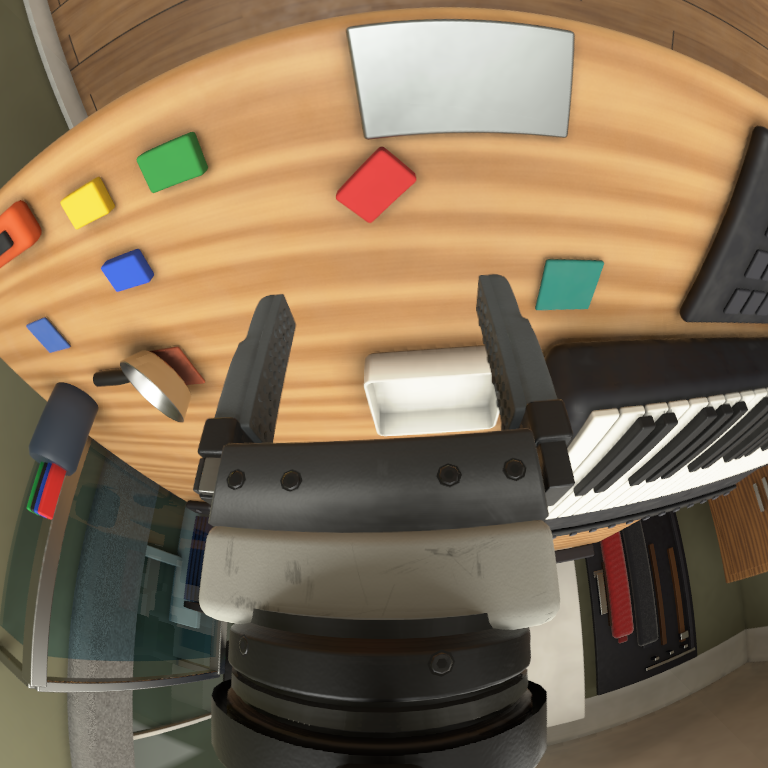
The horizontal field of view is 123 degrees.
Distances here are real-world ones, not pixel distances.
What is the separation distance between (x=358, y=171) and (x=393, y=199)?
0.104 ft

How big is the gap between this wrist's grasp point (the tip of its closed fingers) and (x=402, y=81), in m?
0.15

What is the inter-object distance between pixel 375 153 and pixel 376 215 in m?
0.05

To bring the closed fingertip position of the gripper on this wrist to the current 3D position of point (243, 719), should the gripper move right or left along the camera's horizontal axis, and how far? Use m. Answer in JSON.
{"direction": "left", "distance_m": 0.022}

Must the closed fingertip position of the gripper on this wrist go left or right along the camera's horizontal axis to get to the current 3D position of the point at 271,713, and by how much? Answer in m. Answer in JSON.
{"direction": "left", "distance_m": 0.016}

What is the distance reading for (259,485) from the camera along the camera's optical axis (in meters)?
0.07

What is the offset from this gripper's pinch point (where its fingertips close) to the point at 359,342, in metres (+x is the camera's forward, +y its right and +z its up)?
(0.242, -0.025, 0.012)

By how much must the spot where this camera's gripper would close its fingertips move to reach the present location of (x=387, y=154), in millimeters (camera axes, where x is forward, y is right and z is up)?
(73, 3, 118)

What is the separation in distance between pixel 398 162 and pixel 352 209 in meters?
0.05

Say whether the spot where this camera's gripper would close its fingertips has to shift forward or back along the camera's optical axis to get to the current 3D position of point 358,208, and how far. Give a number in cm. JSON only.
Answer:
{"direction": "forward", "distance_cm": 10.5}

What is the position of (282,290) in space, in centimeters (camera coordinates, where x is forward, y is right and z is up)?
(31.0, -9.3, 8.5)

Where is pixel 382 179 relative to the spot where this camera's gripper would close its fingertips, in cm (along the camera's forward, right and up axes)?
(8.7, 0.0, 10.7)

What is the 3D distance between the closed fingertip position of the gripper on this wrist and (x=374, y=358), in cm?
24.7

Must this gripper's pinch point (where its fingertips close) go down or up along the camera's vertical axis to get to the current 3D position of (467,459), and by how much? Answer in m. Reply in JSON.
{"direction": "down", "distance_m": 0.045}

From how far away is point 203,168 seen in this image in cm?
19.9

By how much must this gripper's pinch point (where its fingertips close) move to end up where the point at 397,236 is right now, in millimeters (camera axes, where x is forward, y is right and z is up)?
(140, 12, 86)

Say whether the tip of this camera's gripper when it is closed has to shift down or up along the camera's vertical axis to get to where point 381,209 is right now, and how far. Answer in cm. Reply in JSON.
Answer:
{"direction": "up", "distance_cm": 9.3}

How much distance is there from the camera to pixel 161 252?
264 mm

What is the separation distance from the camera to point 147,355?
346mm

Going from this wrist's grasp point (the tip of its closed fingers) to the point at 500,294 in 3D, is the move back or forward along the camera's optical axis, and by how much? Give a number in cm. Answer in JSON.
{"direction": "back", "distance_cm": 1.8}
